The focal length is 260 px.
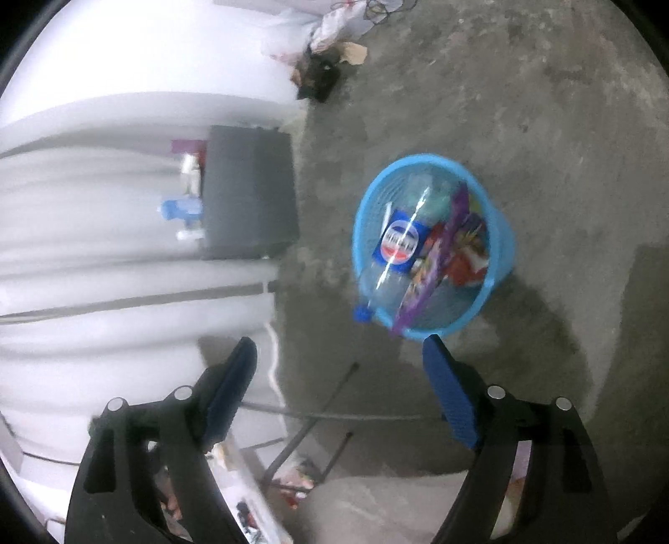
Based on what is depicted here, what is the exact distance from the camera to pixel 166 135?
3.228 ft

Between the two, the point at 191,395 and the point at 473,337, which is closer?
the point at 191,395

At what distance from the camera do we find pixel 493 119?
1.162ft

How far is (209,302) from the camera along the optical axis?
1.161 metres

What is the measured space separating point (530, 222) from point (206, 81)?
116.9 centimetres

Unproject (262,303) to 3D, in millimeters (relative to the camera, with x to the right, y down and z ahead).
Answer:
(-408, 132, 1311)

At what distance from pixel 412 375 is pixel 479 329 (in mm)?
223

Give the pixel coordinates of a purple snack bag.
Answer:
[435, 260]

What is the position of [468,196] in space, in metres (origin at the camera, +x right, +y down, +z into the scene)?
(0.144, -0.092, 0.253)

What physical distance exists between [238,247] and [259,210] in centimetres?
16.9

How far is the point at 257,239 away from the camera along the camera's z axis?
965 mm

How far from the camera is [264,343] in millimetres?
1379

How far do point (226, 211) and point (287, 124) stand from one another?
1.807ft

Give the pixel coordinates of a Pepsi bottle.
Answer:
(397, 247)

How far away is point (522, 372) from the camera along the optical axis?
13.99 inches

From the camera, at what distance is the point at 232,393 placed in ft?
0.281

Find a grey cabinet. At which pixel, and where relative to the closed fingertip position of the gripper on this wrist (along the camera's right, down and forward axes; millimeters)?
(251, 193), offset (-359, -381, 830)

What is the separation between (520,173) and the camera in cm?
33.6

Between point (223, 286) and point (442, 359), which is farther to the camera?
point (223, 286)

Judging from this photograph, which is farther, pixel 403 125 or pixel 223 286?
pixel 223 286

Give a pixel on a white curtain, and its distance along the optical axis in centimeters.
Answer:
[126,251], 91.7 centimeters
